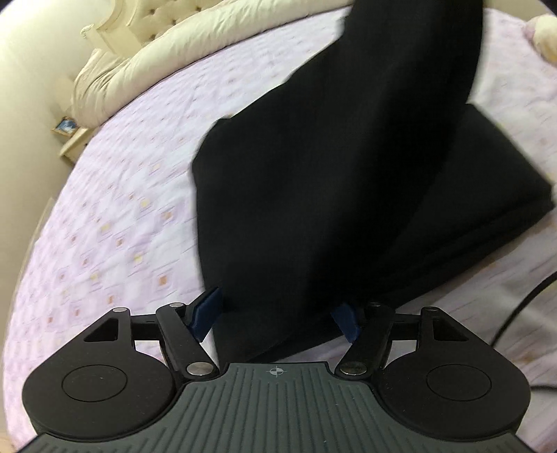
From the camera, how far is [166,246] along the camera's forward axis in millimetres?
207

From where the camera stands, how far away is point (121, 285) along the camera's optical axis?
204mm

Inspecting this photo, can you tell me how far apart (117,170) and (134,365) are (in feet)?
1.409

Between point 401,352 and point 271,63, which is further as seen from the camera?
point 271,63

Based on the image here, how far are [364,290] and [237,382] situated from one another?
9.5 centimetres

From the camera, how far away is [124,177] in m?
0.339

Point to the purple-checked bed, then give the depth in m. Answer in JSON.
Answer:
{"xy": [115, 208], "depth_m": 0.293}

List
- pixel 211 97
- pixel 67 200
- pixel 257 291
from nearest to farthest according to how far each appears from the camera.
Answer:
pixel 257 291
pixel 211 97
pixel 67 200

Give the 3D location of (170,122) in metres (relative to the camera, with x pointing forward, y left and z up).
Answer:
(0.393, 0.201, 0.200)

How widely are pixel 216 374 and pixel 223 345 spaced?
7.9cm

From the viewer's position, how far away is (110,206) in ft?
0.999

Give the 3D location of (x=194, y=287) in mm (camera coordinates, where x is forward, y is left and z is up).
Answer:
(171, 63, -37)

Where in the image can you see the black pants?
(331,182)

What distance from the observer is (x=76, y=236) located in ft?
1.028

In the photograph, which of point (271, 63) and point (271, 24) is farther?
point (271, 24)

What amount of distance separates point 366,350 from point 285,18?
0.900 m

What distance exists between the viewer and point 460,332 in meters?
0.069

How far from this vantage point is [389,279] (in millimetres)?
131

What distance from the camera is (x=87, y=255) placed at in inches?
10.31
